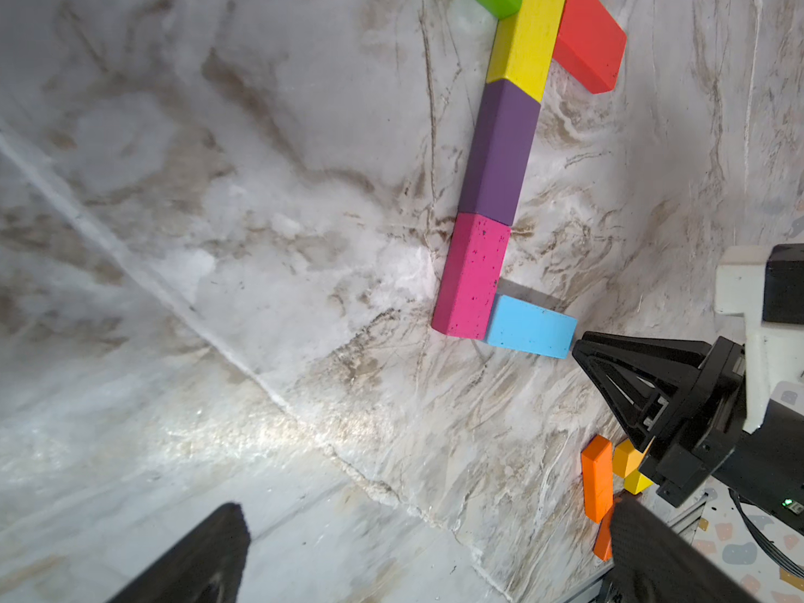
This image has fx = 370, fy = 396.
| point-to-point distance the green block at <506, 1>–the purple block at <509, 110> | 0.042 metres |
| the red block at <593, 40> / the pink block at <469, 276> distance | 0.144 metres |
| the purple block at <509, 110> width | 0.031 metres |
